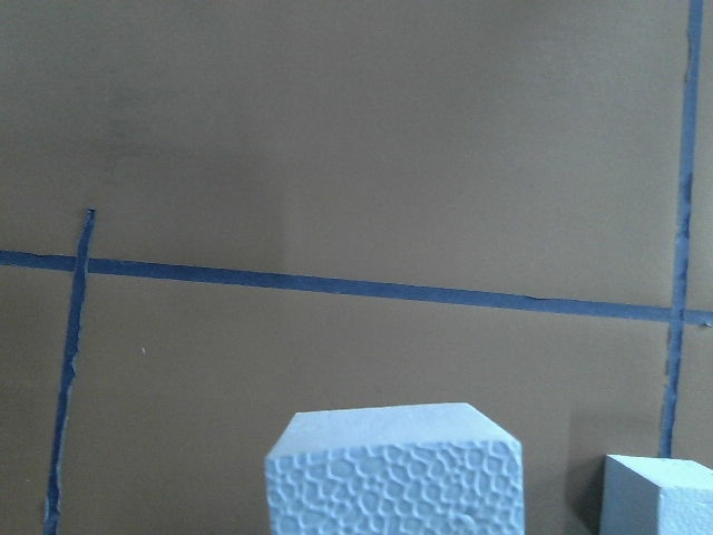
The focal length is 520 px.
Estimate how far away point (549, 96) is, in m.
0.352
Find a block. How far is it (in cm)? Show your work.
Position in the image: (407, 468)
Endpoints: (265, 469), (521, 469)
Size in pixels = 521 - 265 = 256 px
Real size ≈ 6.6 cm
Distance from the camera = focal length · real size / size in pixels = 520 · 6.6 / 256 = 13.4 cm
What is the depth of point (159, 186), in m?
0.339
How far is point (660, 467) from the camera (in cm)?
32.7
